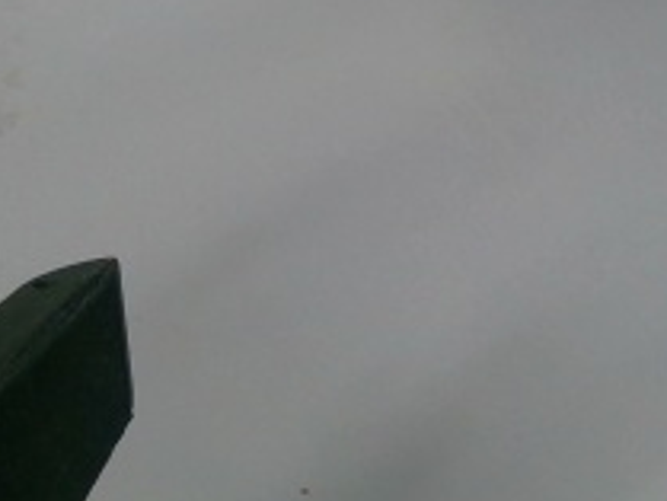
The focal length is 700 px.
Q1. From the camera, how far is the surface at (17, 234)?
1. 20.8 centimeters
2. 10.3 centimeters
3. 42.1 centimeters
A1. 1.

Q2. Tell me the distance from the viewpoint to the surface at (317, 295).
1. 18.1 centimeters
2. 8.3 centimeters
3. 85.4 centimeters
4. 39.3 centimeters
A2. 1.

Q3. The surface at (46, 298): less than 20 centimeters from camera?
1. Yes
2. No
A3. 1.

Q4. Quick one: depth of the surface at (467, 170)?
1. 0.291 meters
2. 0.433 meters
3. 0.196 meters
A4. 3.

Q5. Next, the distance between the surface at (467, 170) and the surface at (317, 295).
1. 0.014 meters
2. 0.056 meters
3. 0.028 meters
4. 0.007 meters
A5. 2.

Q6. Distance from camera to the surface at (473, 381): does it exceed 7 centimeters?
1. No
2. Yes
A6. 2.

